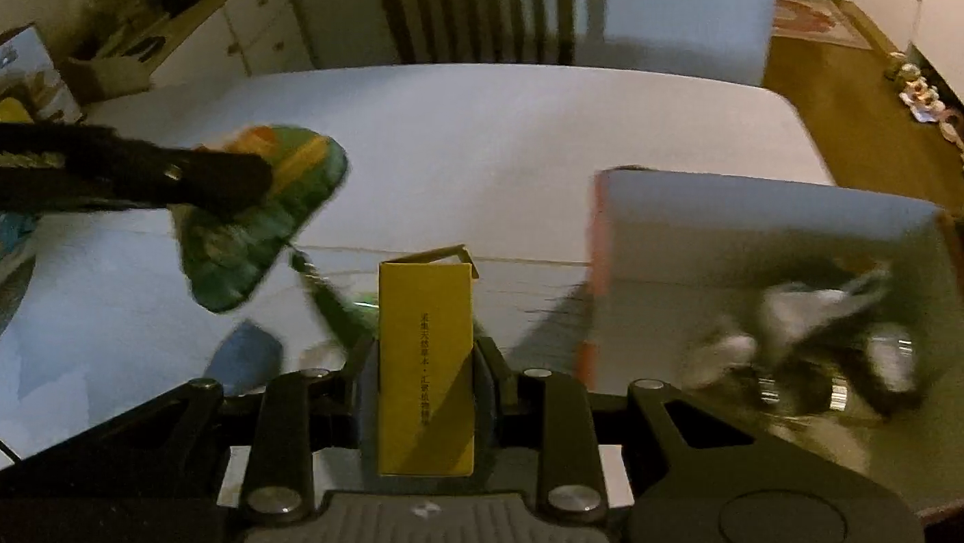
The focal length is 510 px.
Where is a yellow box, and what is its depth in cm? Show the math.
Position in the image: (427, 396)
Opposite edges: (425, 475), (427, 263)
Apparent size = sqrt((427 - 425)^2 + (475 - 263)^2) = 212 px
Real size: about 5.5 cm
Distance = focal length * real size / apparent size = 510 * 5.5 / 212 = 13.2 cm
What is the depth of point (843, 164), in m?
1.295
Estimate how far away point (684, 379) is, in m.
0.301
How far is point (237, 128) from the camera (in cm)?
61.7
